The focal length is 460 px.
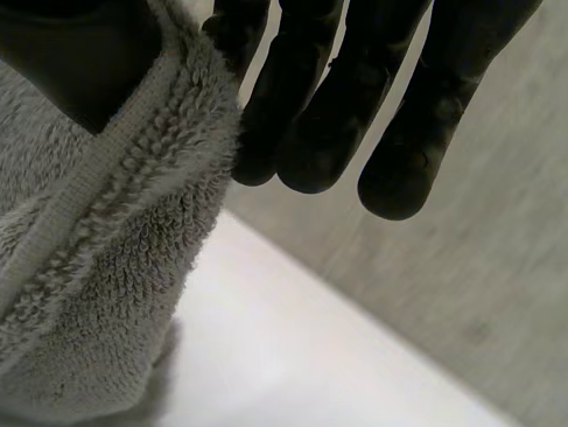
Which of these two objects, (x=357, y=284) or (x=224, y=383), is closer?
(x=224, y=383)

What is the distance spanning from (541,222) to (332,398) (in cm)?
31.4

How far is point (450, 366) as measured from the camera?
60.9cm

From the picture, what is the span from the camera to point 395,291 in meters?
0.643

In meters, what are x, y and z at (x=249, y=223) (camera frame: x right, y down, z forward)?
(-0.059, 0.017, 0.767)

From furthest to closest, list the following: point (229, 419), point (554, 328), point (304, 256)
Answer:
point (304, 256) → point (554, 328) → point (229, 419)

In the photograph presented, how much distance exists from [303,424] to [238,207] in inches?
16.37

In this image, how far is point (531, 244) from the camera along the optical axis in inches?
21.89

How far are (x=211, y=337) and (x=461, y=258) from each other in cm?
33.1

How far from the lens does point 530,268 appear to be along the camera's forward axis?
558 mm

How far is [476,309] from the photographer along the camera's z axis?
0.590 metres

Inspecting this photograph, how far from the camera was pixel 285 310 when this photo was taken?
1.925 ft

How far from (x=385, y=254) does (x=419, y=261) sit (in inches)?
1.84

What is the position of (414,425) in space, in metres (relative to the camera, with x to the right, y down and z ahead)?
(0.139, 0.226, 0.495)

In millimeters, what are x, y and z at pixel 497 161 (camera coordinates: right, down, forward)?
(255, -62, 571)

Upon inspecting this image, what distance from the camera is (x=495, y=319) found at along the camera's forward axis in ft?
1.902

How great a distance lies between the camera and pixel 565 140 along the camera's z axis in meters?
0.534

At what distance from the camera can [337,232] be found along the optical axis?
2.248 ft

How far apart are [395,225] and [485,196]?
0.118m

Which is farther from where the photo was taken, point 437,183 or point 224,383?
point 437,183

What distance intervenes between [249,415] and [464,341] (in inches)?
12.65

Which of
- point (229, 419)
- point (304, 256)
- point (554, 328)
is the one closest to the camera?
point (229, 419)

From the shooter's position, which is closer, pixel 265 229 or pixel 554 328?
pixel 554 328
